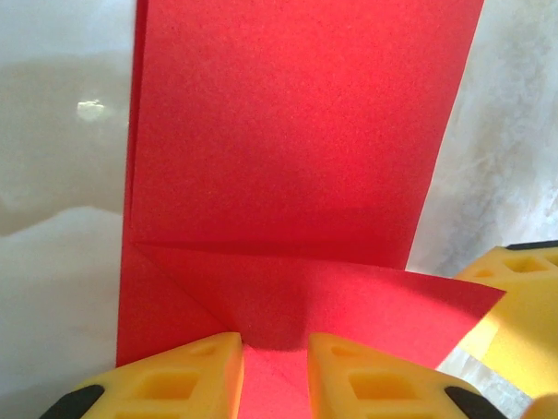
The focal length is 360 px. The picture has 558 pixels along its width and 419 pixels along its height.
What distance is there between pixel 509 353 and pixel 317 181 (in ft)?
0.246

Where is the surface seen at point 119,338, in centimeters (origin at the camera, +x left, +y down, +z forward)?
(3.2, 2.6, 7.1)

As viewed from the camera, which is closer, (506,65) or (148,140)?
(148,140)

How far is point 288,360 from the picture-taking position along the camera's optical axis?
0.343 ft

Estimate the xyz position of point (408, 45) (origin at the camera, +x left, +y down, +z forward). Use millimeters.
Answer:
(-35, -45, 100)

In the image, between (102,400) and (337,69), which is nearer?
(102,400)

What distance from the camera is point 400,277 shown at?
0.111 meters

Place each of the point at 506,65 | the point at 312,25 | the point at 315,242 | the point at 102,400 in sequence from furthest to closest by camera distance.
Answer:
1. the point at 506,65
2. the point at 315,242
3. the point at 312,25
4. the point at 102,400

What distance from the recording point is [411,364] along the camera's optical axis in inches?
2.87

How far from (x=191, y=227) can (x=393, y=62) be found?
2.73 inches

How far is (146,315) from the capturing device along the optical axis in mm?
73

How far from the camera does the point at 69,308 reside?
6.4 cm

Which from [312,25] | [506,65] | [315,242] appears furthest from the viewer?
[506,65]

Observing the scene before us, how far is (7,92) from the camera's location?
0.050 m

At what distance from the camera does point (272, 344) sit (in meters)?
0.098

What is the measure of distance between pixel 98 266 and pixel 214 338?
0.033 metres

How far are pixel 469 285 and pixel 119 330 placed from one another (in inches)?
3.54

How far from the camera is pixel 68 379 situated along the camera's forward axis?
67mm

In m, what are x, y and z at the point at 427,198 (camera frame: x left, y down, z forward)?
(-0.052, -0.004, 0.129)

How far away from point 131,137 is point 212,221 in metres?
0.024

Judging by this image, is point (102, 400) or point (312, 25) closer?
point (102, 400)

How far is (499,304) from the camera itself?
0.099 metres

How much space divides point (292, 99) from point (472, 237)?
12.3cm
